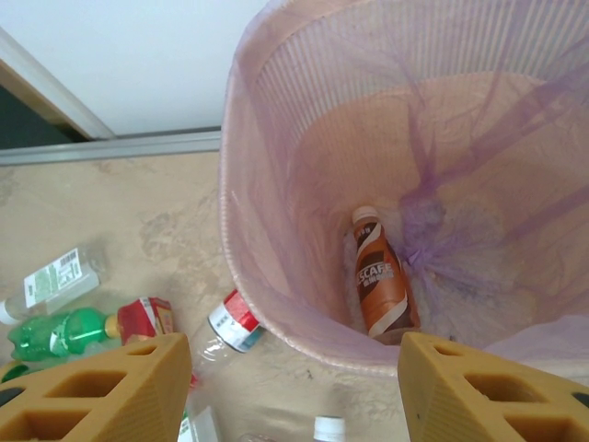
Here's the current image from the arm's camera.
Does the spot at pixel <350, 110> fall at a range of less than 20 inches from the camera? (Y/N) Y
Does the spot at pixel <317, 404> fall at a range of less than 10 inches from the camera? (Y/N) N
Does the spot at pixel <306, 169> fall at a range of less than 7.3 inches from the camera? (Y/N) N
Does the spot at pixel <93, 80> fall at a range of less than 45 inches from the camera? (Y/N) Y
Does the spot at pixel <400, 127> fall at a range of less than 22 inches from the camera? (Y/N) Y
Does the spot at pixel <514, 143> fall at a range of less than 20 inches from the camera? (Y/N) Y
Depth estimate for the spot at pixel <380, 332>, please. approximately 14.2 inches
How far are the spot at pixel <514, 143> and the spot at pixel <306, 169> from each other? approximately 7.1 inches
